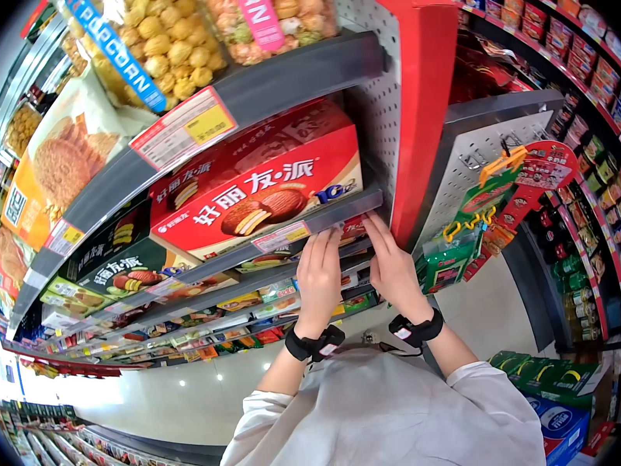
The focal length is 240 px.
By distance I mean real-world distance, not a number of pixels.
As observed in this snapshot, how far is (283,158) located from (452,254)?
28.3 centimetres

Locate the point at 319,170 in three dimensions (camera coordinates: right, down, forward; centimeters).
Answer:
(0.9, -6.6, 24.7)

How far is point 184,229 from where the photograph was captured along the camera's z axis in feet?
0.802

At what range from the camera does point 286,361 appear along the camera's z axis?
0.333 m

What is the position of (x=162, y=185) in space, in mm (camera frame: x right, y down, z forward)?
(-177, -58, 244)

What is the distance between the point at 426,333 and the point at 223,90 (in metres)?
0.392

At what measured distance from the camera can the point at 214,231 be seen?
271 millimetres

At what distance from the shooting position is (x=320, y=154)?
226mm

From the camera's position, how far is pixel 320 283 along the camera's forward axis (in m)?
0.296

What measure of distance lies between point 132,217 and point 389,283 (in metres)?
0.376

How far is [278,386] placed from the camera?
324 millimetres

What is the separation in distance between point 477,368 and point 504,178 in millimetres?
293

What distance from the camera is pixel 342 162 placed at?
0.247 meters

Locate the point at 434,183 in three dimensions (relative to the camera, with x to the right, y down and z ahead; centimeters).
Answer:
(13.3, -5.4, 22.9)

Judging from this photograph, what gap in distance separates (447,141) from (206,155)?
0.246 m

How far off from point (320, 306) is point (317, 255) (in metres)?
0.071

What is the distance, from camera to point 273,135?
0.737 feet

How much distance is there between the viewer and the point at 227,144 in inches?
9.46
